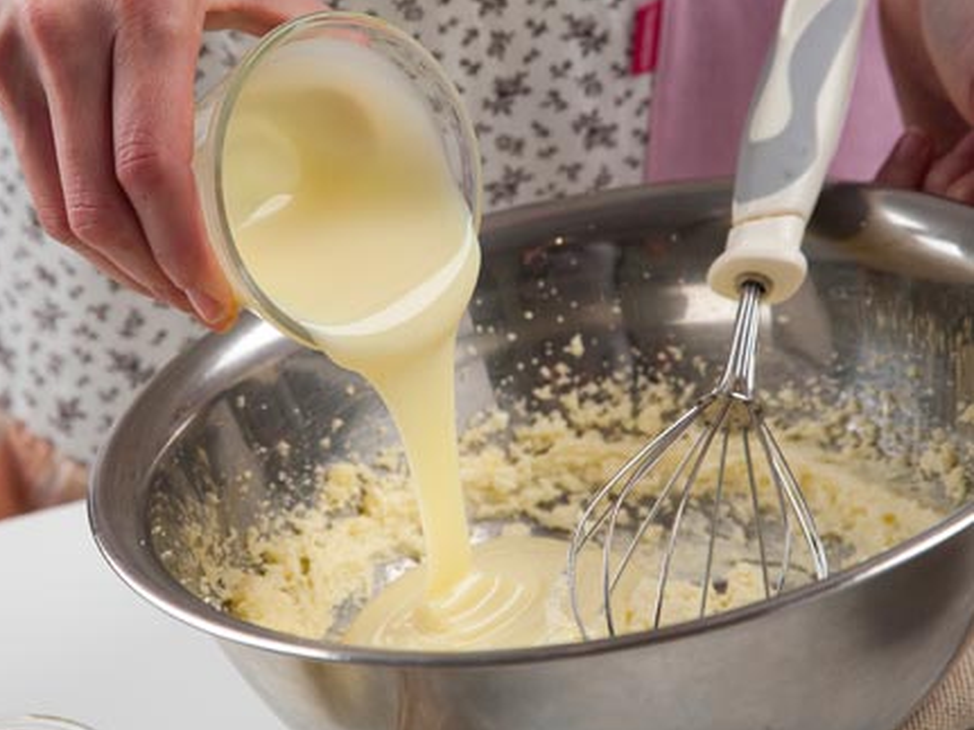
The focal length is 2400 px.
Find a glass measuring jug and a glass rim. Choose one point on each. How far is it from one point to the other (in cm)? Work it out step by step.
Glass measuring jug: pixel (355, 64), depth ≈ 67.1 cm
Glass rim: pixel (231, 102), depth ≈ 61.6 cm
Gap in the image plane ≈ 3.5 cm
Depth gap = 67.1 - 61.6 = 5.5 cm
Distance = sqrt(gap in the image plane^2 + depth gap^2) = sqrt(3.5^2 + 5.5^2) = 6.5 cm
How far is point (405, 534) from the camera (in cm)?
77.7
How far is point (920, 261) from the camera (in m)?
0.758
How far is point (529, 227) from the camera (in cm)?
80.4
